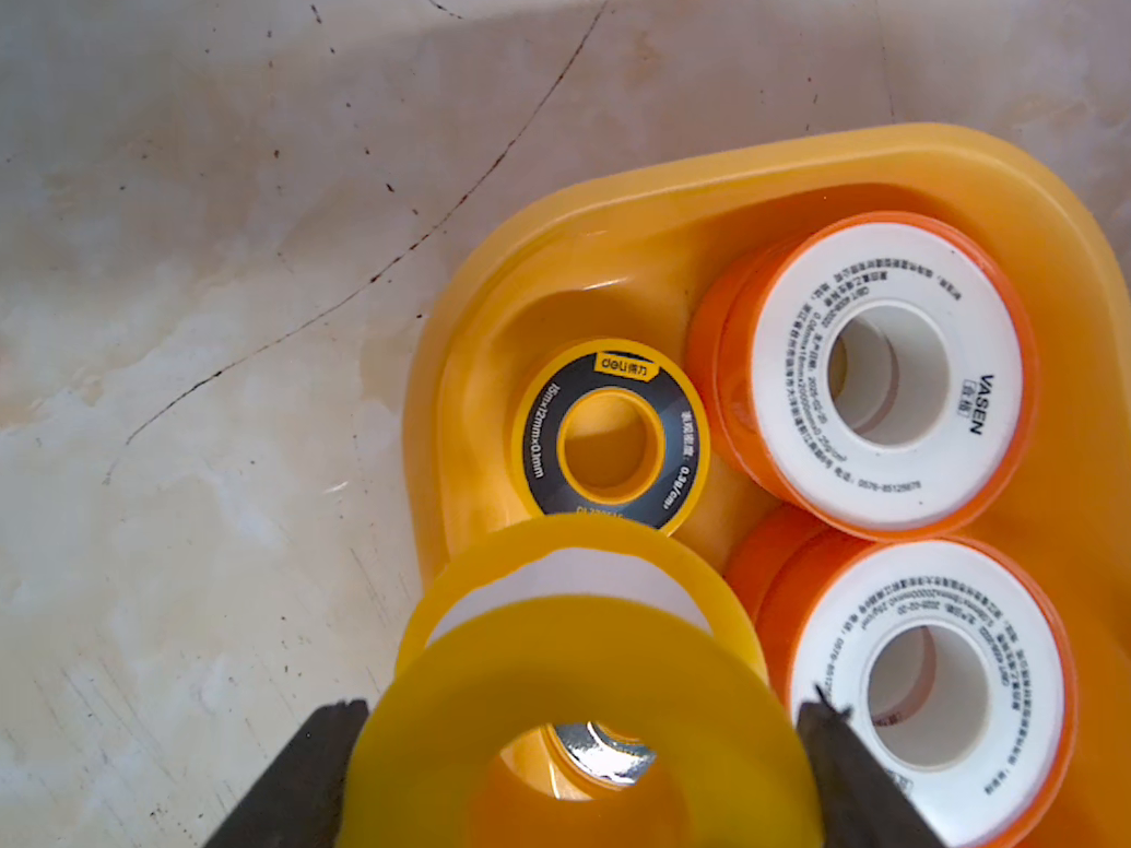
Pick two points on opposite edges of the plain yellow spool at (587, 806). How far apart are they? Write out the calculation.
Real size ~ 5.1 cm
Opposite edges: (344, 806), (816, 806)
Size in the image = 816 - 344 = 472 px
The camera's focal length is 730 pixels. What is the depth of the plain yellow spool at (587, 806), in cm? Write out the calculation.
Distance from the camera = focal length * real size / size in the image = 730 * 5.1 / 472 = 7.9 cm
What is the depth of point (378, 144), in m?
0.200
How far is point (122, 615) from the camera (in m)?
0.191
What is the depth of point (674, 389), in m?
0.191
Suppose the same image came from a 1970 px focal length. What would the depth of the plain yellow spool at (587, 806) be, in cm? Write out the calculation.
Distance from the camera = focal length * real size / size in the image = 1970 * 5.1 / 472 = 21.3 cm
